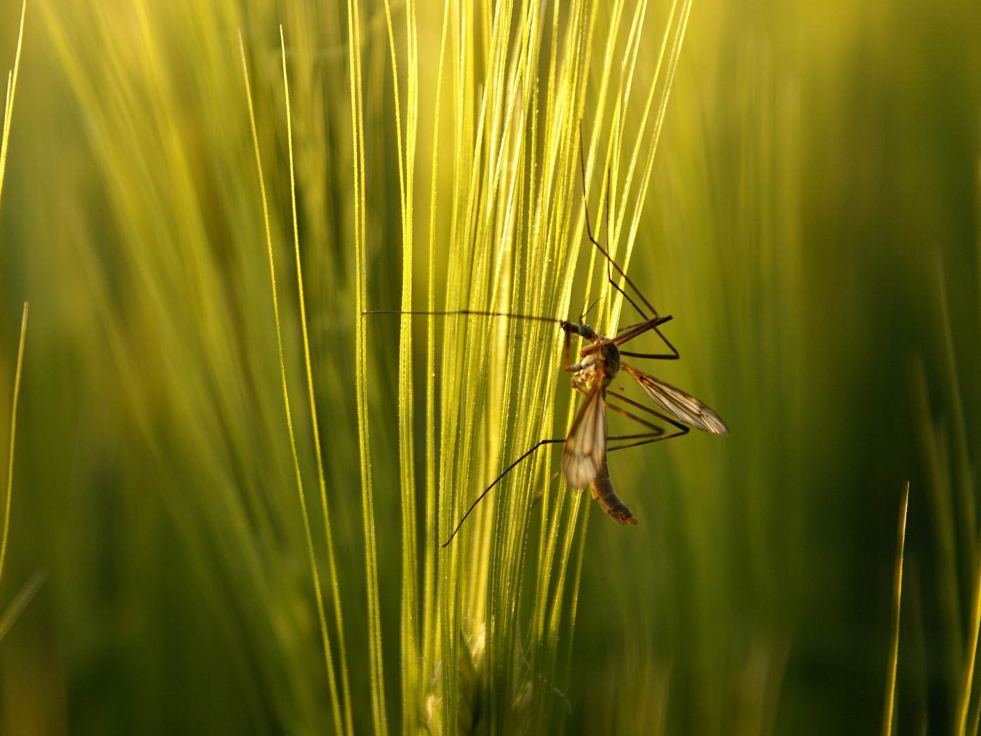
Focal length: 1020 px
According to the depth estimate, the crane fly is 9 centimetres from the camera.
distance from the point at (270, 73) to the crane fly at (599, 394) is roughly 5 centimetres
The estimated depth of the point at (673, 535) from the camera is 11 centimetres.
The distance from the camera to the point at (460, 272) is 8 centimetres.
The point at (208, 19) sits 10 centimetres from the camera.
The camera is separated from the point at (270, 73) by 10 centimetres.
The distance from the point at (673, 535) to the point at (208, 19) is 7 centimetres.
